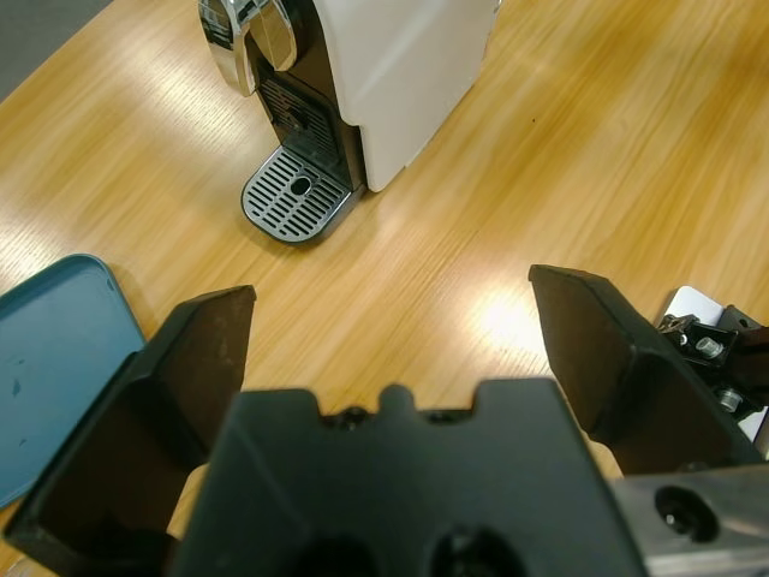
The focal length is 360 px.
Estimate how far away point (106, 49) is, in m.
0.39
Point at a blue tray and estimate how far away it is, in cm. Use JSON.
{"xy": [67, 323], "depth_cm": 31.6}
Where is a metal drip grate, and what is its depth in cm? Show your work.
Position in the image: (292, 201)
Edges: (254, 176), (328, 225)
Span in the image = √((328 - 254)² + (225 - 176)²) = 89 px
Actual span ≈ 8.3 cm
Depth = focal length · actual span / span in the image = 360 · 8.3 / 89 = 33.6 cm
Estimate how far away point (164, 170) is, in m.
0.35
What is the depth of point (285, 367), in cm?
30.8
